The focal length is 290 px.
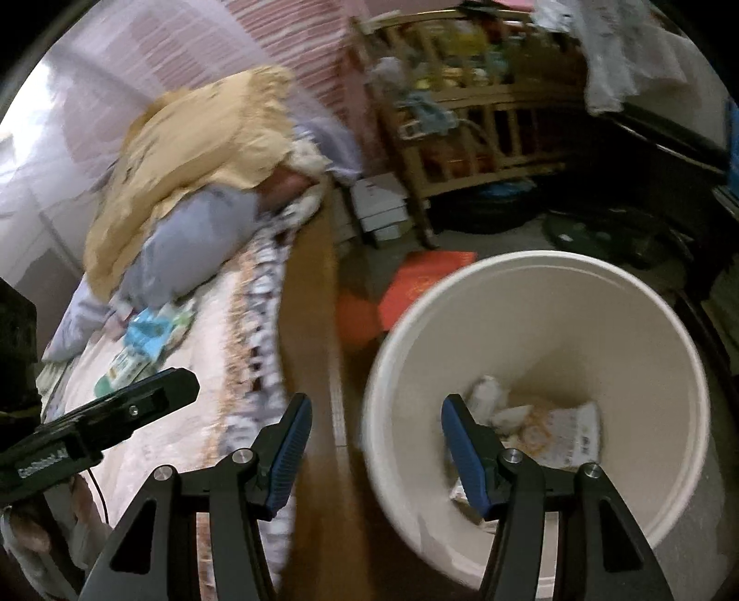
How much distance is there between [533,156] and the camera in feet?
2.425

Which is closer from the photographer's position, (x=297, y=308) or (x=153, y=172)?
(x=297, y=308)

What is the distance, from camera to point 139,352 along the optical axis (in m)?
0.360

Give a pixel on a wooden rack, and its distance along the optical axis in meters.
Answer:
(485, 120), 0.662 meters

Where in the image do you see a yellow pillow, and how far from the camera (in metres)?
[203,139], 0.311 metres

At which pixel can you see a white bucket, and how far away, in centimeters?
[578,324], 24.4 centimeters

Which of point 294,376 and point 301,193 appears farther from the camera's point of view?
point 301,193

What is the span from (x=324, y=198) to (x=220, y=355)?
0.320 m

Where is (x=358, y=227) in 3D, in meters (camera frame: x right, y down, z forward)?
(-0.050, -0.369, 1.003)

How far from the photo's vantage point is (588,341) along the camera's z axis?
248 mm

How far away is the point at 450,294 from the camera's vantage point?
237 millimetres

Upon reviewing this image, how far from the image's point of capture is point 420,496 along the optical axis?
16.8 cm

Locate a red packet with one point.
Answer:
(425, 282)

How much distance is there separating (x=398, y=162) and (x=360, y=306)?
0.925m

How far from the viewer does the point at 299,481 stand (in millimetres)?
169

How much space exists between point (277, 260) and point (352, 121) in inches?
46.65

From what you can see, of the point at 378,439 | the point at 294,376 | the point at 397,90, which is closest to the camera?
the point at 378,439

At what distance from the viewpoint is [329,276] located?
313 mm

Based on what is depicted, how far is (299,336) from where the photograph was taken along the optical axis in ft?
0.863

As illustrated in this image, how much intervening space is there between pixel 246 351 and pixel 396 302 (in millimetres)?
532

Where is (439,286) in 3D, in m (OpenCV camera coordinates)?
(0.058, -0.036, 0.237)
